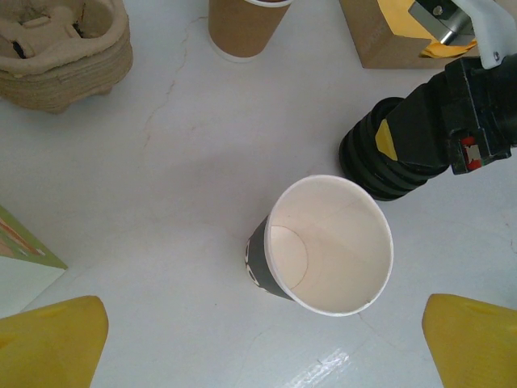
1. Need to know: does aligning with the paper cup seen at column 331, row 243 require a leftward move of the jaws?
No
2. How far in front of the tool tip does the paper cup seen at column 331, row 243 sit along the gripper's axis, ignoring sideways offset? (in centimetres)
Approx. 15.1 centimetres
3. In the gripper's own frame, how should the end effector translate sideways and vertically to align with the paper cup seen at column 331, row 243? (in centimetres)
Right 5.8 centimetres, down 8.0 centimetres
